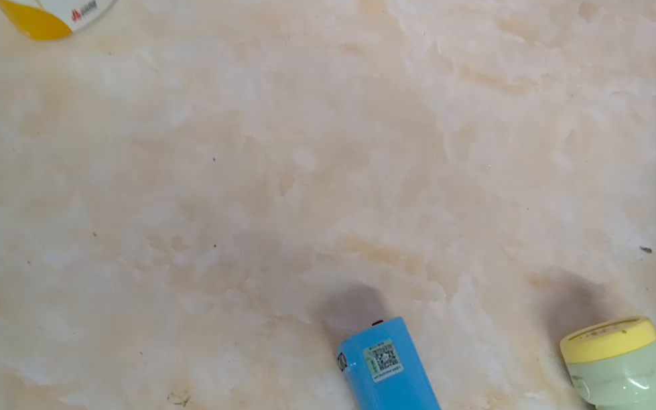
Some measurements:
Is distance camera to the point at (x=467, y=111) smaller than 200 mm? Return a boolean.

false

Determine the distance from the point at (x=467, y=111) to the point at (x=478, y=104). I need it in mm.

10 mm

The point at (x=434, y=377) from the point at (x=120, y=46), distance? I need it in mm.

252 mm

